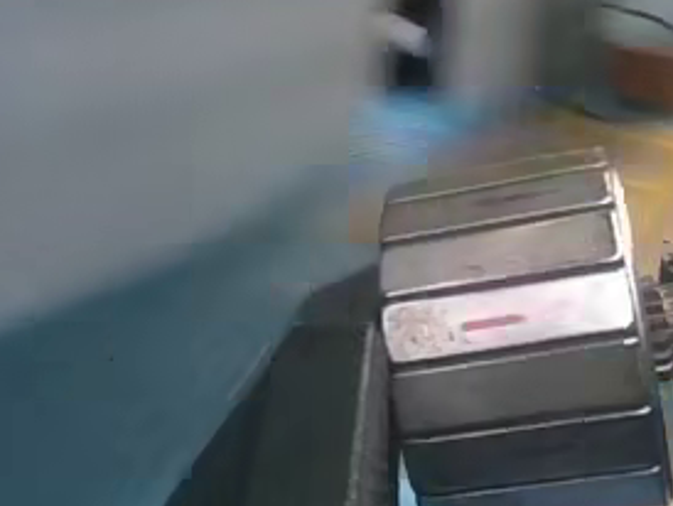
From this vantage point, how far off is the spot at <485, 408> in meters? No need to be exact. Digits only.
0.09

From where this photo was taken, how far away is the spot at <214, 494> in meters? No need to be exact. Digits only.
0.07

Report the depth value at the spot at <598, 256>. In meters, please. No need to be exact. Digits only.
0.09

Measure the straight-line distance from the spot at <514, 377> to the spot at <214, 494>. In meters, please. No need to be exact. Digits only.
0.03

The spot at <634, 367> is how far from the spot at <598, 256> in meters? No need to be exact. Digits only.
0.01

The spot at <607, 207> is how far from the camera in meters? No need to be exact. Digits only.
0.09

Estimate the camera's range to the spot at <634, 367>. In meters, please. No need to be exact. Digits only.
0.08

